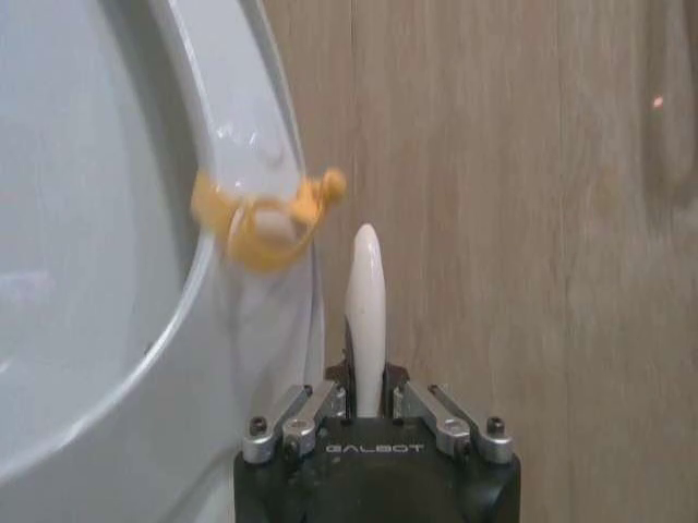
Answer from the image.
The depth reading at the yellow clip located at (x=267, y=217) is 19.0 centimeters.
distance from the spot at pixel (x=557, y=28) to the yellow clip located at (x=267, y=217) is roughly 40.4 centimeters
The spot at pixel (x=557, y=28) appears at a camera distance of 40.9 centimeters.
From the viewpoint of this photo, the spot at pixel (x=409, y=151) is 49.1 centimeters away.
